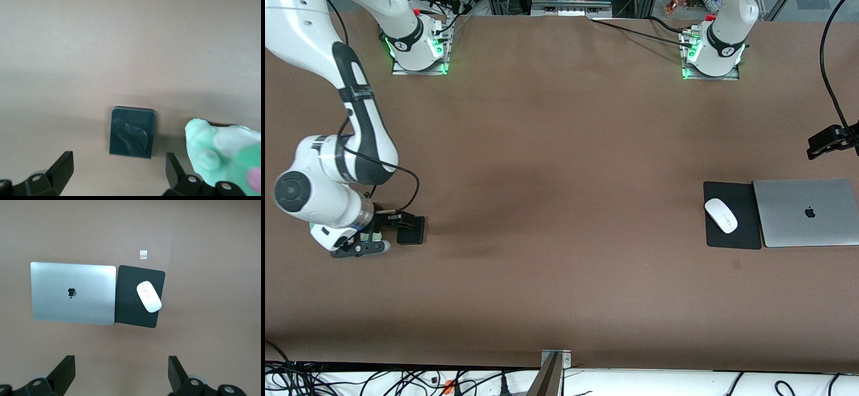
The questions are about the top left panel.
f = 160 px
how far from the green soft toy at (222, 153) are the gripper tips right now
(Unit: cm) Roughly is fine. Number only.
11
